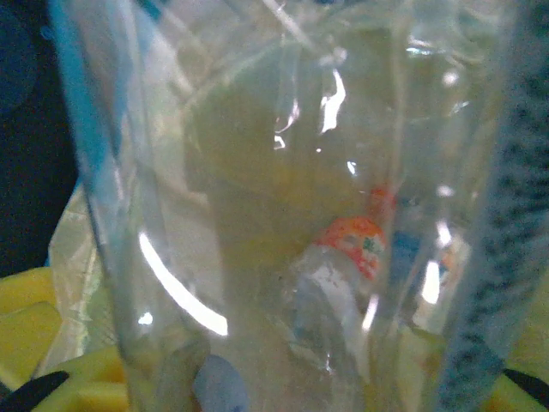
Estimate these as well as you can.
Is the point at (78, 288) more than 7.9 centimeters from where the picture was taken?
yes
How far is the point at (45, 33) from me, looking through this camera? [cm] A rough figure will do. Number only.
54
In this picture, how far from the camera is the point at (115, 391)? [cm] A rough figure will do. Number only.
6
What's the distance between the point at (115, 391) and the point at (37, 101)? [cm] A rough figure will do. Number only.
66
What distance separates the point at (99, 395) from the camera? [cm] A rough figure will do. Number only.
6
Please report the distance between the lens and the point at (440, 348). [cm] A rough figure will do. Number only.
7
